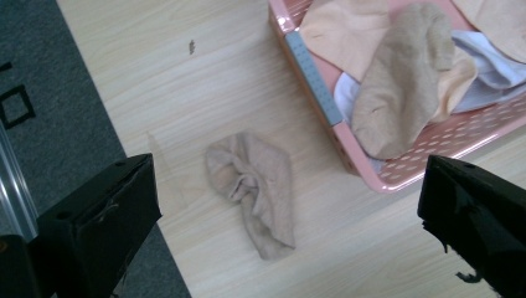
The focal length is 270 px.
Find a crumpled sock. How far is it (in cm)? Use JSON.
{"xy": [254, 189], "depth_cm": 28.4}
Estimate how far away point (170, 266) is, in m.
0.89
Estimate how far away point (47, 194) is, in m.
0.92
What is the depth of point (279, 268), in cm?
28.5
